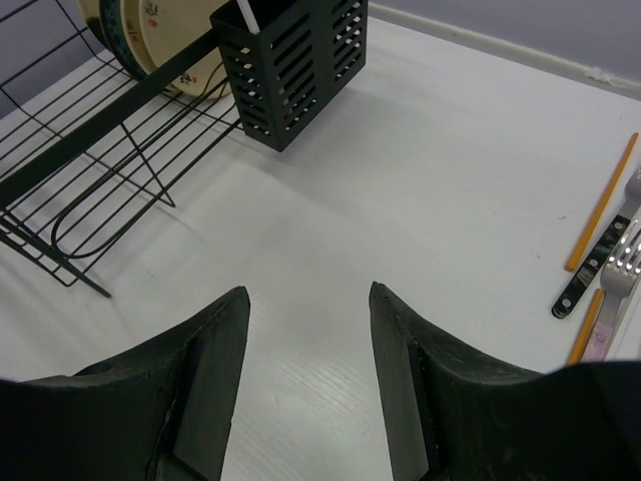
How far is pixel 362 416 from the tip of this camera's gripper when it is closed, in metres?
0.181

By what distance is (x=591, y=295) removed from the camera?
0.320m

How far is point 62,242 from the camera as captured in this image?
15.87 inches

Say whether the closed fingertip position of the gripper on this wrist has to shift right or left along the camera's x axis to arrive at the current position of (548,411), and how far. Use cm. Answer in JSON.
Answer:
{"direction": "right", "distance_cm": 2.6}

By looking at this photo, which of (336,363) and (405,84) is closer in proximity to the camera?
(336,363)

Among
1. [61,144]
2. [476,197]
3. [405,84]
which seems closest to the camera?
[61,144]

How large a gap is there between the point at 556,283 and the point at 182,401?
337 millimetres

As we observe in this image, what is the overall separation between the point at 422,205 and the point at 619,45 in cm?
30.9

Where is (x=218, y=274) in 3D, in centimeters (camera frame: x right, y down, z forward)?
(-9.6, 2.8, 36.6)

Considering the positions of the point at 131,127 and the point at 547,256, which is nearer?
the point at 547,256

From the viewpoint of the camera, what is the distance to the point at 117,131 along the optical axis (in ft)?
1.569

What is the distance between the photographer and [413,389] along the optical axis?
2.96 inches

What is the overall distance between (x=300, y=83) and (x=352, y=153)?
102mm

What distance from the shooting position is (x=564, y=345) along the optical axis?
302 millimetres

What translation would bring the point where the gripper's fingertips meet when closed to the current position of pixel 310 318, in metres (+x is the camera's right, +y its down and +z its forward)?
(-0.005, 0.044, 0.185)

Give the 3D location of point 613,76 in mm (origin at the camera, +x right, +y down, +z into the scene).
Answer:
(342, -196, 460)

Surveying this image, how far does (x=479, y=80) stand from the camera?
0.466m

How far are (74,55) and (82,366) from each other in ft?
1.552

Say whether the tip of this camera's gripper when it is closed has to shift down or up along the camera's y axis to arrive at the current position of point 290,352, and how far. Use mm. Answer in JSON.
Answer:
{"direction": "down", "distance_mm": 69}

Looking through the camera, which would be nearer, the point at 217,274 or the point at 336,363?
the point at 336,363

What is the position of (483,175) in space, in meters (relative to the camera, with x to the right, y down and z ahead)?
(0.160, -0.067, 0.394)

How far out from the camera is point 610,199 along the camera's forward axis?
36.4 cm

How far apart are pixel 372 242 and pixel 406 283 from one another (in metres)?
0.051

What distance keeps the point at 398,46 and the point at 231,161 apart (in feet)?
0.893

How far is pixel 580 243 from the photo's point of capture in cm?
34.3

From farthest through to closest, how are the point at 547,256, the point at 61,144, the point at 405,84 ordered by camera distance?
the point at 405,84 > the point at 547,256 > the point at 61,144

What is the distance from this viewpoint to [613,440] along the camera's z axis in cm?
3.0
